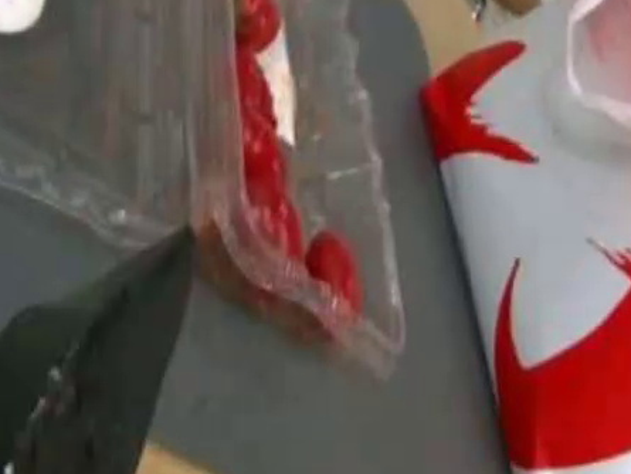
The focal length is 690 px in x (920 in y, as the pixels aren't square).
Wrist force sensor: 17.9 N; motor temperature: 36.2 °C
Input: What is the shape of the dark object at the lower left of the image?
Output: It tapers to a point, giving it a roughly triangular shape.
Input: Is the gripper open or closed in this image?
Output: That cannot be determined with certainty, because only one dark, pointed part that may belong to the gripper is visible.
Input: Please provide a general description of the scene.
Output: A clear plastic container holding small red items, which resemble tomatoes or berries, rests on a dark grey surface. To the right is a light-coloured item with bold red markings, with a translucent container near the upper corner. A dark, pointed object extends into view from the lower left.
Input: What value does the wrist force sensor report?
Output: 17.9 N
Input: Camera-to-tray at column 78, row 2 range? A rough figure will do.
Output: 219 millimetres
